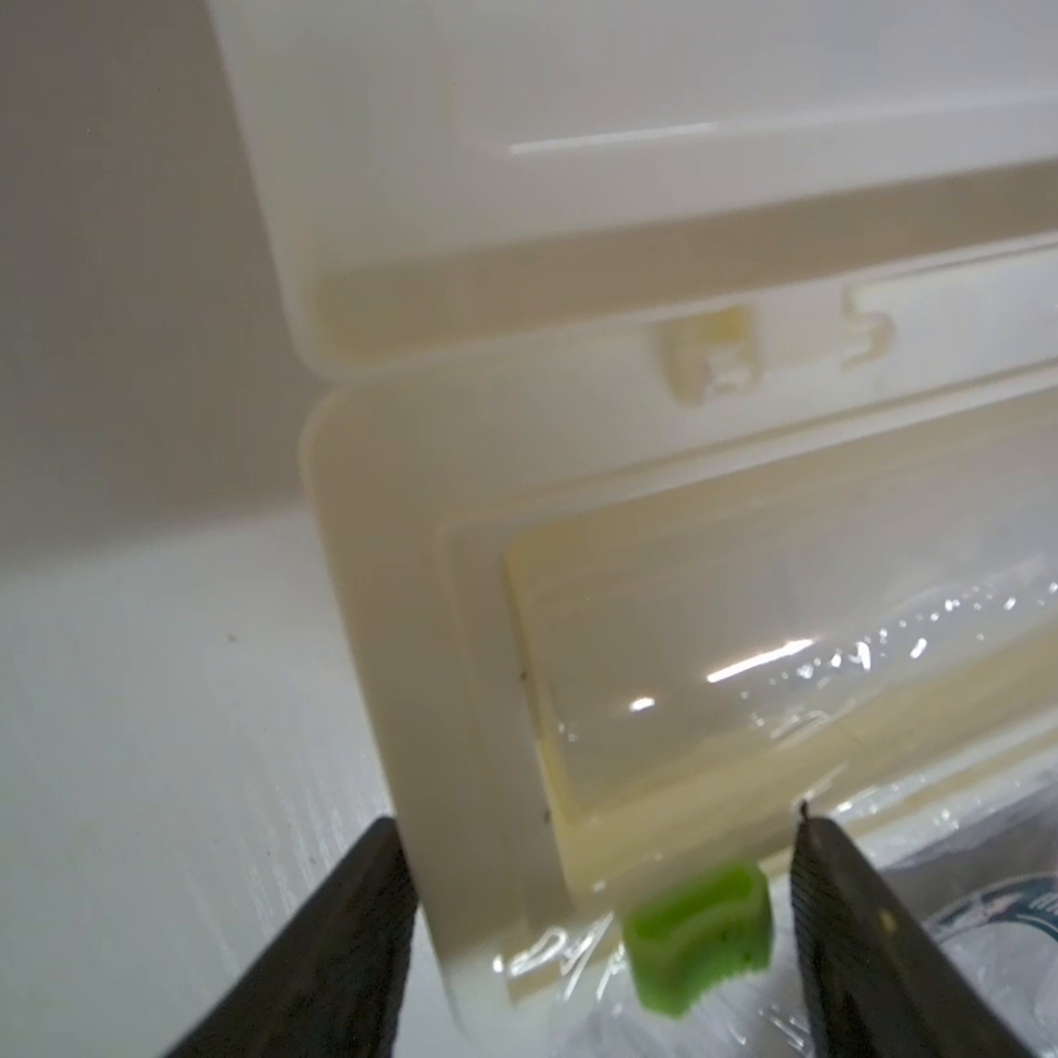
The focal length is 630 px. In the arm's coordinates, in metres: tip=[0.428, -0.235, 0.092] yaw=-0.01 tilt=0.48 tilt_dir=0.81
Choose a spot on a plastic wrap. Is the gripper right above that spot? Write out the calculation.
Plastic wrap: pixel (1042, 892)
Spot straight below the gripper: (517, 672)
Error right in the picture ≈ 0.198 m
Error up in the picture ≈ -0.109 m
Picture right, in the arm's axes = (cos(yaw), sin(yaw)) = (cos(-0.01), sin(-0.01)) = (1.000, -0.010)
Picture up, in the arm's axes = (-sin(yaw), cos(yaw)) = (0.010, 1.000)
Move = error right * picture right + error up * picture up = 0.198 * (1.000, -0.010) + (-0.109) * (0.010, 1.000) = (0.197, -0.111) m
Goal = tip + move = (0.428, -0.235) + (0.197, -0.111) = (0.625, -0.346) m
Distance to move = sqrt(0.197^2 + (-0.111)^2) = 0.226 m
Lined up (within 0.02 m)? 0.226 >= 0.02, so no
